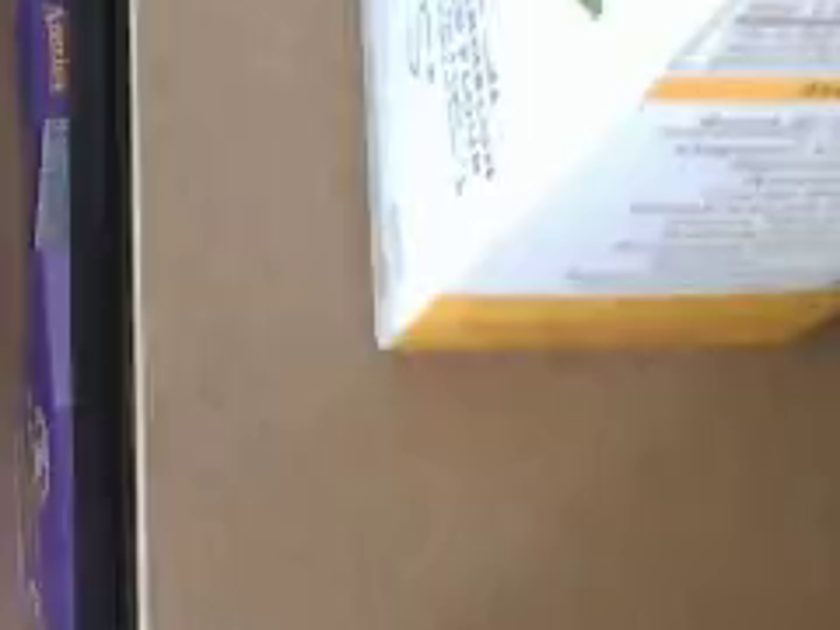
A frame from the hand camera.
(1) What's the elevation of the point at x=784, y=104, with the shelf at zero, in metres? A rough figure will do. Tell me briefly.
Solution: It's 0.09 meters up.
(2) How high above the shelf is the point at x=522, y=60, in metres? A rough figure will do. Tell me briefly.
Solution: It's 0.07 meters up.
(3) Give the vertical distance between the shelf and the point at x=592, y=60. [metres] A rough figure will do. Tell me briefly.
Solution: Its height is 0.09 meters.
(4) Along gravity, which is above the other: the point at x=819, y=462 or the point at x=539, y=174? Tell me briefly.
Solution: The point at x=539, y=174 is higher.
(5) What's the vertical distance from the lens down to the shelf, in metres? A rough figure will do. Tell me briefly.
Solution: It's 0.25 meters up.
